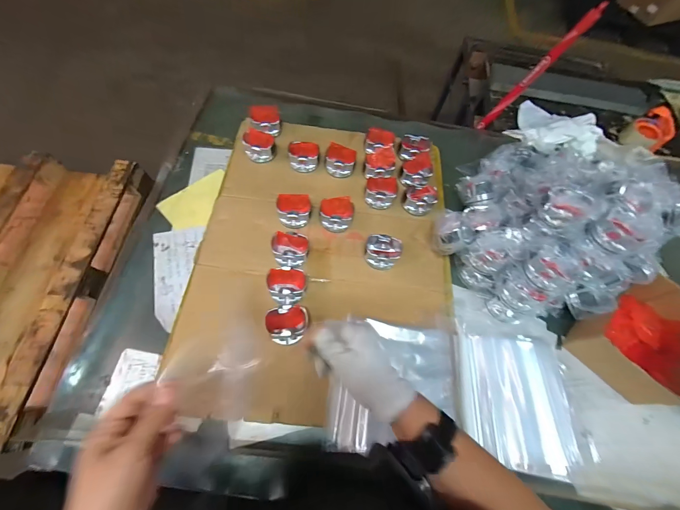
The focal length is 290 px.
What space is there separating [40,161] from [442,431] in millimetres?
1737

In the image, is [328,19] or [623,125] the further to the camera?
[328,19]

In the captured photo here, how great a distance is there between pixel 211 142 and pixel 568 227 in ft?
2.503

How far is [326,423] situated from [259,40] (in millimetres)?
2243

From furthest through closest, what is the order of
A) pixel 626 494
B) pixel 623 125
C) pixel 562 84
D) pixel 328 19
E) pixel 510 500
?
pixel 328 19
pixel 562 84
pixel 623 125
pixel 626 494
pixel 510 500

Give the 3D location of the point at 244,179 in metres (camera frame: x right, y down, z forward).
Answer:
(-0.217, -0.172, 0.650)

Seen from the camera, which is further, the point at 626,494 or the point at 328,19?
the point at 328,19

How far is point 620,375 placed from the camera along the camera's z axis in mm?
491

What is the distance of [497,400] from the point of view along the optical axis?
0.483m

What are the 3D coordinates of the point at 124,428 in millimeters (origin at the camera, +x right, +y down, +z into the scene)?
(-197, 159, 262)

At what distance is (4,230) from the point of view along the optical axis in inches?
43.04

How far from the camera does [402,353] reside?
51.0 centimetres

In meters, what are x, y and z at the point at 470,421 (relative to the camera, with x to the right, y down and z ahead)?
(0.213, 0.272, 0.467)

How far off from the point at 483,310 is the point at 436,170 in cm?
35.1

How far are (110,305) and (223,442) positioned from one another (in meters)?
0.299

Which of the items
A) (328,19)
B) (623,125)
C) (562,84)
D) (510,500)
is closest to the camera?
(510,500)

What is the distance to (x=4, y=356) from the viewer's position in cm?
105.0

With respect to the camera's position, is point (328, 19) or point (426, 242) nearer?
point (426, 242)

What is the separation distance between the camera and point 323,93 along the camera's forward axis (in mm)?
2096

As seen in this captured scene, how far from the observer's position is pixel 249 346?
0.493 metres

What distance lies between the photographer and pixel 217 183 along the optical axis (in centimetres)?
63.4

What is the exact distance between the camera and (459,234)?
554 millimetres

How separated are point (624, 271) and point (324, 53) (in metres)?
2.115
